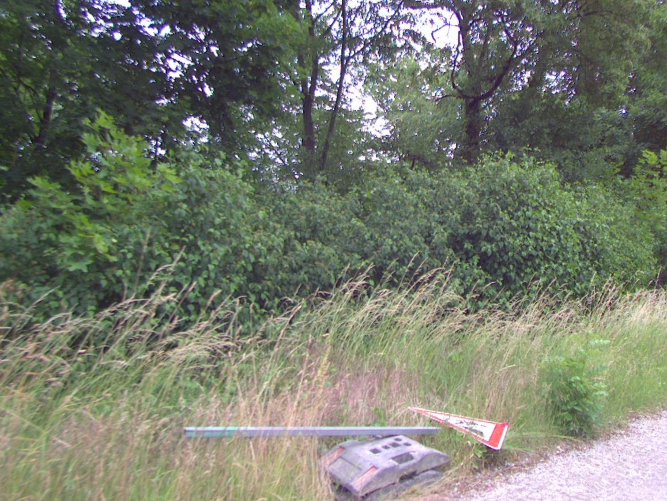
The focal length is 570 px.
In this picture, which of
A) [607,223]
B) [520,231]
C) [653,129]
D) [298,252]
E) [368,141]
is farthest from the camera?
[653,129]

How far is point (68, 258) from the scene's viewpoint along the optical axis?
416 cm

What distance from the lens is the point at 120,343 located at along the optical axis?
4.06m

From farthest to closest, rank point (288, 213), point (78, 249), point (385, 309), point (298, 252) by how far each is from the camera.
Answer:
point (298, 252), point (288, 213), point (385, 309), point (78, 249)

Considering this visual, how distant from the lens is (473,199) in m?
6.75

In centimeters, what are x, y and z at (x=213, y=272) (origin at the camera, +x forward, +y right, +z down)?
(462, -95, 17)

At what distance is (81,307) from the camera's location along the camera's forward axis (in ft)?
13.8

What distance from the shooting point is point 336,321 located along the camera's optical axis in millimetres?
5541

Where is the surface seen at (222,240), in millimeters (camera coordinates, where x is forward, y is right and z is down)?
(4721, -891, -76)

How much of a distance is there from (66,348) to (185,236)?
1124 millimetres

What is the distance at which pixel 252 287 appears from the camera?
5.12 meters

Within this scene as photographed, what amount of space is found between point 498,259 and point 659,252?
21.2ft

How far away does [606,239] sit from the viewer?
8.01 metres

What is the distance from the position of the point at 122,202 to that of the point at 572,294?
5.74 m

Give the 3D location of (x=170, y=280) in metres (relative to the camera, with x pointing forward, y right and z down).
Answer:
(4.46, -1.23, 0.22)

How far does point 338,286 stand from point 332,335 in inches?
21.0

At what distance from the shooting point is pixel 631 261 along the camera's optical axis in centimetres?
887

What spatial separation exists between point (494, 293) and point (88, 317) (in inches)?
175

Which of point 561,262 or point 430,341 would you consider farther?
point 561,262

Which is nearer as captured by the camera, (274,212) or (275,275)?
(275,275)

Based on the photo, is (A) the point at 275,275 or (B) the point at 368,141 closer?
(A) the point at 275,275

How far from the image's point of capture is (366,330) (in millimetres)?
4983

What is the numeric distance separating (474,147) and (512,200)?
8.76m
